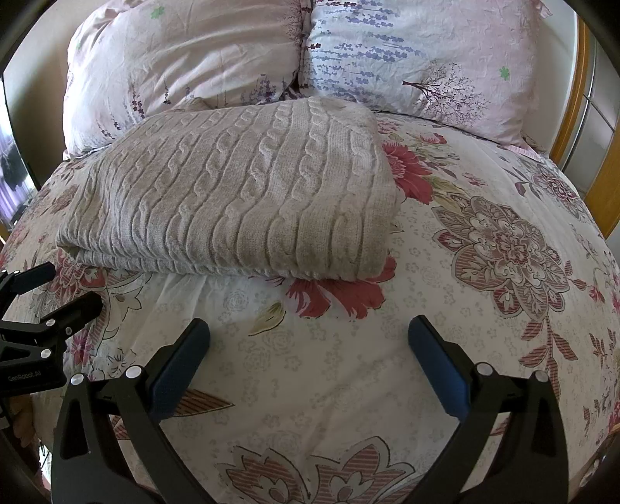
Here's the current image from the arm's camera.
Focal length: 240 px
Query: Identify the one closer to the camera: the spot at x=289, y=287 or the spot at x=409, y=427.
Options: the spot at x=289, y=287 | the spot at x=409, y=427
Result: the spot at x=409, y=427
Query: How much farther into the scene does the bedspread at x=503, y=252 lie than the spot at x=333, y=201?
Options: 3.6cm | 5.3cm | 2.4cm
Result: 3.6cm
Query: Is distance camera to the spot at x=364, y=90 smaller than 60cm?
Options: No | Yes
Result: Yes
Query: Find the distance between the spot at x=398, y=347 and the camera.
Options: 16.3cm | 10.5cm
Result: 10.5cm
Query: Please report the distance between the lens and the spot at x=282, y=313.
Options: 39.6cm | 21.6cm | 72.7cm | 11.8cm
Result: 11.8cm
